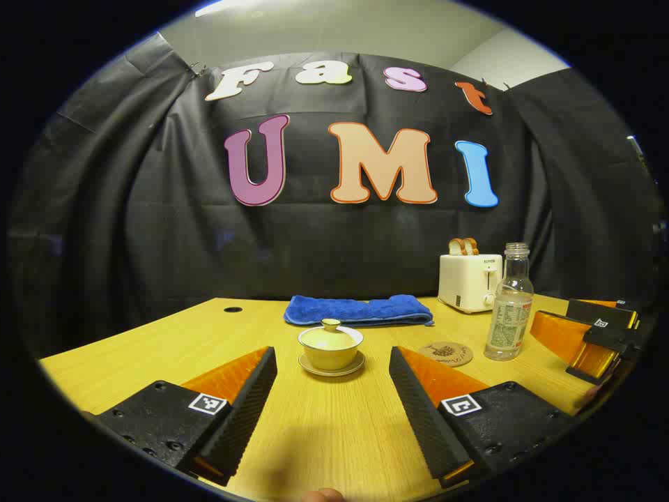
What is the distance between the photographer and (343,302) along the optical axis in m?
0.535

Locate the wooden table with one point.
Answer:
(322, 432)

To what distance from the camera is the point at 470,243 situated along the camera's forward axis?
511mm

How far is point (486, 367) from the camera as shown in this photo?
21.1cm

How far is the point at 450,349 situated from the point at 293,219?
56.2 cm

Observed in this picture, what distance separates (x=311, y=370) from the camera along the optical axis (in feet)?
0.791

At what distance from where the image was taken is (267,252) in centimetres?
66.9

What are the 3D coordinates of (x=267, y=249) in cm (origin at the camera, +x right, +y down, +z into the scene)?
(-20.6, -0.7, 66.8)

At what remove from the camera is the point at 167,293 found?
583 mm

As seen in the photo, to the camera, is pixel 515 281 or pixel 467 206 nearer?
pixel 515 281

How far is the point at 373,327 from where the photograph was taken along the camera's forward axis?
1.409 feet

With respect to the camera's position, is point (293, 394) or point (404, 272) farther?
point (404, 272)

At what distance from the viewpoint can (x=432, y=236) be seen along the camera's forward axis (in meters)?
0.658

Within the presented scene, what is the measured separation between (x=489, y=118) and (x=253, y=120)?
0.961 m

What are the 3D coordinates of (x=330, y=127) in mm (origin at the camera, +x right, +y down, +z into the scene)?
(-13, -451, 621)

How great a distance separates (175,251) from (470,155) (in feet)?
3.593

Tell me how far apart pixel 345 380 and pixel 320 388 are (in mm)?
34

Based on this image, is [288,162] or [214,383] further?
[288,162]
